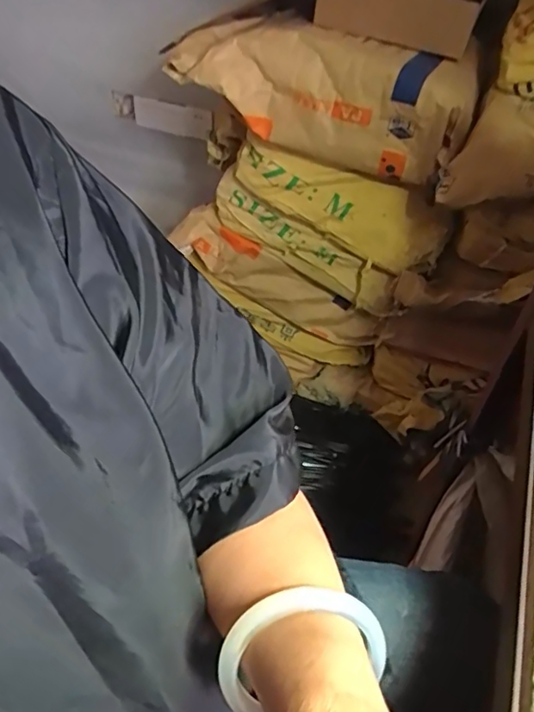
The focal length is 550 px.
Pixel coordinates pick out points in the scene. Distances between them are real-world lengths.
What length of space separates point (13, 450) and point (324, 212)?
1003mm

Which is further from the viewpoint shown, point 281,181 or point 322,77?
point 281,181

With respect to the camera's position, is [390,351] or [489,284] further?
[390,351]

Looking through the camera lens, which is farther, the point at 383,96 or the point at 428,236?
the point at 428,236

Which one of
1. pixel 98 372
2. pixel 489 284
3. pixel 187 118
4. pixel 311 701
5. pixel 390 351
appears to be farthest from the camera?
pixel 187 118

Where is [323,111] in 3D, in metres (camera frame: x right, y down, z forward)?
(0.097, -0.418, 0.933)

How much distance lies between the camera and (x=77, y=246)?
20.4 centimetres

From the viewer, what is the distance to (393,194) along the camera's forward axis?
1.075 m

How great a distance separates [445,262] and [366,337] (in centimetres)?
29.6

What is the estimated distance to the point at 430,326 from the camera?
125.1 centimetres

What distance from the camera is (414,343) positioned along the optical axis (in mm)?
1279

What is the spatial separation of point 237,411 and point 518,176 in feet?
2.579

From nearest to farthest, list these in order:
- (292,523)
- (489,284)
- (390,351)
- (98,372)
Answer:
(98,372), (292,523), (489,284), (390,351)

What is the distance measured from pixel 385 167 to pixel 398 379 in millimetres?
531

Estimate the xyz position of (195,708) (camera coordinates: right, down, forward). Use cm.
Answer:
(-3.4, 16.9, 26.2)

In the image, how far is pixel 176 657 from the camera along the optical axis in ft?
0.812

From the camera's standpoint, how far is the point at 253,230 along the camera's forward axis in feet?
4.137

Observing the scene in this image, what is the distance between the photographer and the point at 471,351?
4.093 feet

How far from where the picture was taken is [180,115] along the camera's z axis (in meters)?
1.682

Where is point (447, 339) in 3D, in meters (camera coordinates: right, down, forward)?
(0.413, -0.038, 1.249)

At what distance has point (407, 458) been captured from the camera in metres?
1.346

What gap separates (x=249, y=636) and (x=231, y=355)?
5.67 inches

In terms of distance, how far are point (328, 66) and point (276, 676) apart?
3.183ft
